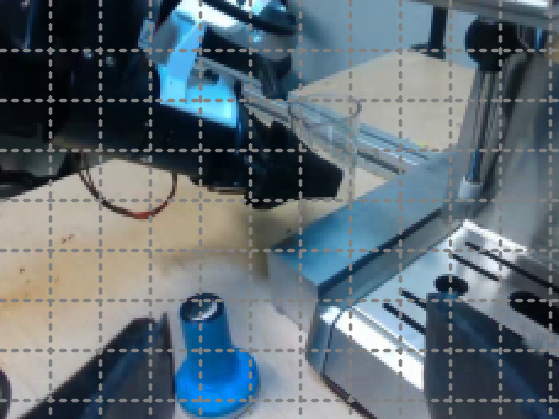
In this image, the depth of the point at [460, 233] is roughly 14.5 inches.
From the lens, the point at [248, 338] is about 14.9 inches away.
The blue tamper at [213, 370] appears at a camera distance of 12.6 inches.
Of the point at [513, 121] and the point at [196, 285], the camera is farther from the point at [196, 285].
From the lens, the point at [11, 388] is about 14.1 inches away.
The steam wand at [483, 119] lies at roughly 12.9 inches from the camera.
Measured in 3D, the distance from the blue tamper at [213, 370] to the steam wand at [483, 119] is 8.3 inches.
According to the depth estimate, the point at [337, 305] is 12.7 inches from the camera.
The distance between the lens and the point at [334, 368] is 12.8 inches.
